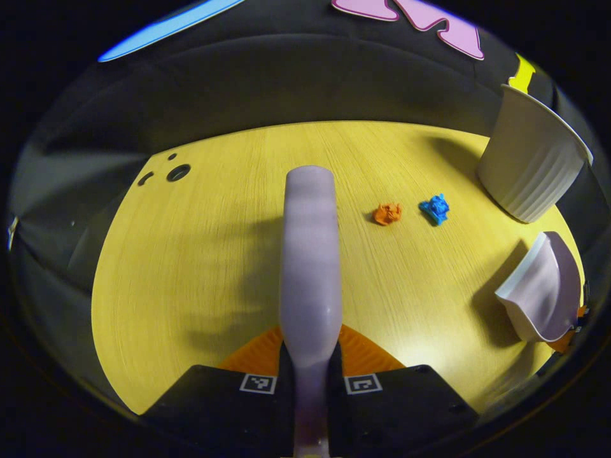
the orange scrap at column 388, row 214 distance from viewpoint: 22cm
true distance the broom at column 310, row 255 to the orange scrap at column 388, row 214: 15cm
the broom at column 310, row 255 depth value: 12cm
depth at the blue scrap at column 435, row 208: 23cm
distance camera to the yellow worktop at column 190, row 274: 20cm
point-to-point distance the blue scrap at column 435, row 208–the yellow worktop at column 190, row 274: 32cm
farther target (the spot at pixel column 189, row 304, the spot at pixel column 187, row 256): the spot at pixel column 187, row 256
